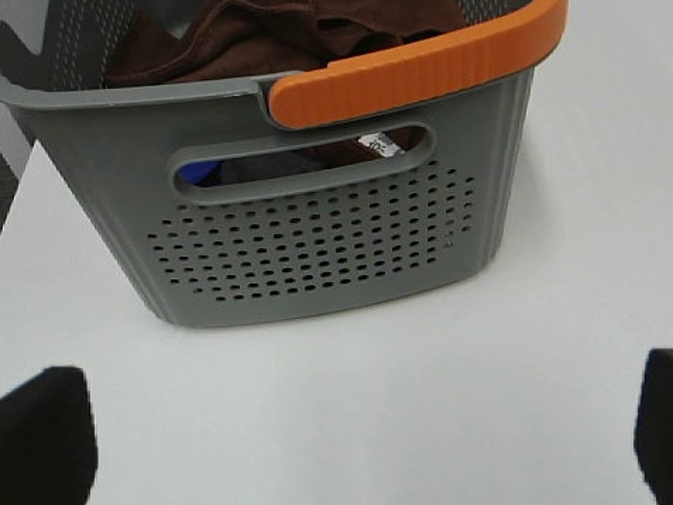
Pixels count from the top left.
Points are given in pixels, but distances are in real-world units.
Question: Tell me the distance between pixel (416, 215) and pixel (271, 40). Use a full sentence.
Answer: The Euclidean distance from pixel (416, 215) to pixel (271, 40) measures 19.1 cm.

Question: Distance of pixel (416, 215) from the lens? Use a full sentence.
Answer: The z-distance from the camera to pixel (416, 215) is 36.4 cm.

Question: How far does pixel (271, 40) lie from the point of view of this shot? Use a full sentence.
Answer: Pixel (271, 40) sits 47.8 cm from the camera.

